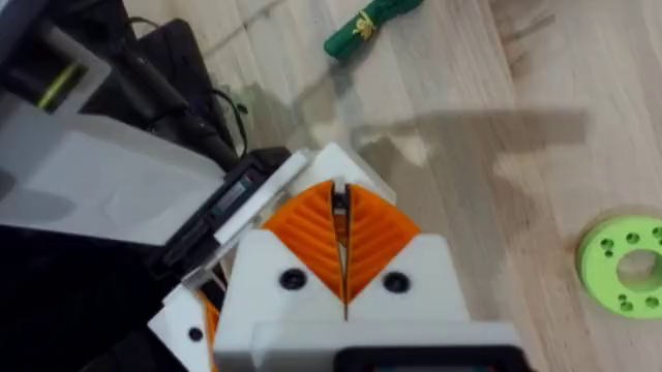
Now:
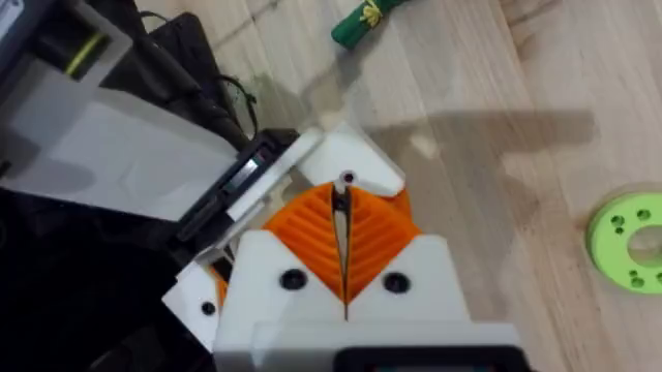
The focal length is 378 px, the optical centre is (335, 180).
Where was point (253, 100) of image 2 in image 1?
[244, 111]
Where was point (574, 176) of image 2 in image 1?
[565, 196]
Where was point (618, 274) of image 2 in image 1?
[607, 297]
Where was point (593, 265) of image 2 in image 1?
[582, 287]
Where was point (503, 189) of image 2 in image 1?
[493, 207]
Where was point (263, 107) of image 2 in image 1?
[254, 119]
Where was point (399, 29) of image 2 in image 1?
[392, 41]
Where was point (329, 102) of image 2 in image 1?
[321, 114]
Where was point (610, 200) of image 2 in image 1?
[600, 223]
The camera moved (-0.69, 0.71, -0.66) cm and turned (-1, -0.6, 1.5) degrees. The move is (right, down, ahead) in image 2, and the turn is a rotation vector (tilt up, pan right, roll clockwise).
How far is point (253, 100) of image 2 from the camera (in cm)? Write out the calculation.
In image 1: (244, 111)
Lens distortion: small
Corrected for the turn = (244, 111) rotated by (1, 0.6, -1.5) degrees = (246, 107)
Disparity in x = 246 − 253 = -7 px, too small to triangulate
Estimated depth ≈ 41.8 cm
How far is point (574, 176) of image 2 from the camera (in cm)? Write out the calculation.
In image 1: (565, 196)
Lens distortion: small
Corrected for the turn = (565, 196) rotated by (1, 0.6, -1.5) degrees = (571, 183)
Disparity in y = 183 − 176 = 7 px, too small to triangulate
Estimated depth ≈ 34.3 cm
